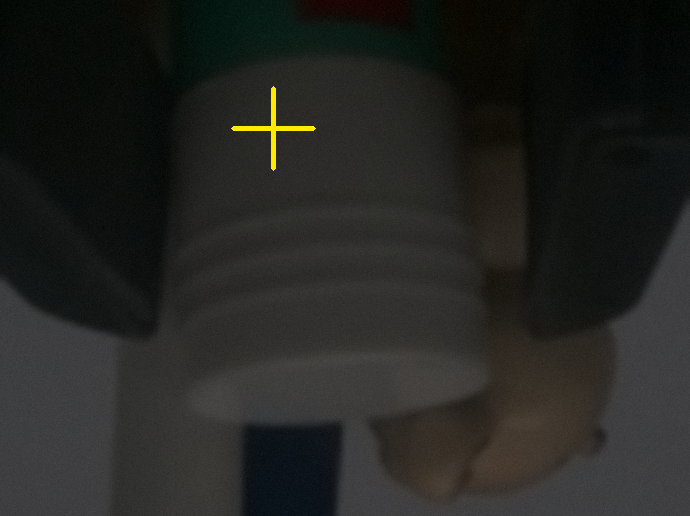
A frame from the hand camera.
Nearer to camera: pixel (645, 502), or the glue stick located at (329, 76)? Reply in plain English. The glue stick located at (329, 76) is closest.
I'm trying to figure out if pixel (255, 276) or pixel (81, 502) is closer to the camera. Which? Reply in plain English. Looks like pixel (255, 276).
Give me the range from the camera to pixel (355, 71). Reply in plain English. I'd say 8.6 cm.
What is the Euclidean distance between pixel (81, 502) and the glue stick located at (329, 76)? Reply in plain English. Approximately 29.2 cm.
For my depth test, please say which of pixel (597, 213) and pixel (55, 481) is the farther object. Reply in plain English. I'd go with pixel (55, 481).
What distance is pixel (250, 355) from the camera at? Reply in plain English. Estimated at 8.1 cm.
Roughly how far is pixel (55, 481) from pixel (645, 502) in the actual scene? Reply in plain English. Straight line: 18.3 cm.
